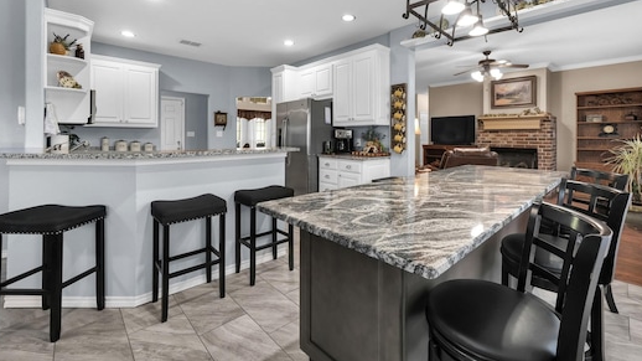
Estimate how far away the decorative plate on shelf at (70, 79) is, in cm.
314.6
